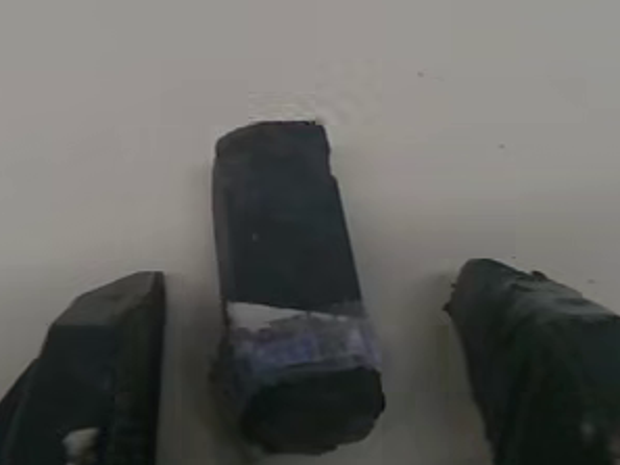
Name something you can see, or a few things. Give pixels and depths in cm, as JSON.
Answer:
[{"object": "short dark grey stub", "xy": [293, 288], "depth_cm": 9.4}]

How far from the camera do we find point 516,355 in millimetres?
90

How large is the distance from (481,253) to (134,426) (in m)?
0.055

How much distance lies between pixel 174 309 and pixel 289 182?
23mm

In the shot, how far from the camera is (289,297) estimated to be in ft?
0.306

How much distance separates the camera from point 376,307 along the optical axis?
0.111m

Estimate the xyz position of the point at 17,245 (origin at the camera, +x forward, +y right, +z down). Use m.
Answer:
(0.111, -0.040, 0.002)

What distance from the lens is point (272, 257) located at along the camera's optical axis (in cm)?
9.6

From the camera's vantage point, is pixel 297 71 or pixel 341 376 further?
pixel 297 71

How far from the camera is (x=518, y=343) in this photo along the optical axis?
89 millimetres

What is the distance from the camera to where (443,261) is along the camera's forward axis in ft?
0.379

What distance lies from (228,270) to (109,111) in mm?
41

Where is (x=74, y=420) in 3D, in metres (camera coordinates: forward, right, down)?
(0.069, -0.020, 0.016)

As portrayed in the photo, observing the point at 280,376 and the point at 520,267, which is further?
the point at 520,267

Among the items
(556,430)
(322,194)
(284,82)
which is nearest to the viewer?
(556,430)

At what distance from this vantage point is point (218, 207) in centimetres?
10.6

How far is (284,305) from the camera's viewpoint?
0.304 ft

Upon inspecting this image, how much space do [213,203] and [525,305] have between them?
1.78 inches
